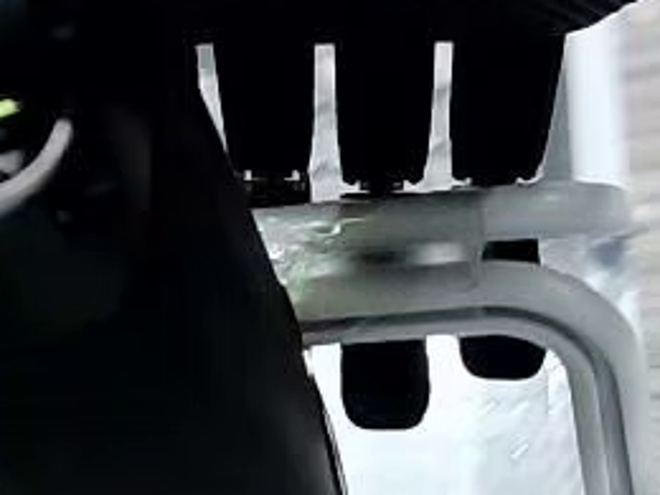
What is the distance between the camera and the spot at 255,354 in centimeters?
7.1 centimetres
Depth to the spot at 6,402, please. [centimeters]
6.3 centimetres
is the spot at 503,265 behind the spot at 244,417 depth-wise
Yes
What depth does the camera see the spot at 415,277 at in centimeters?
9.6 centimetres
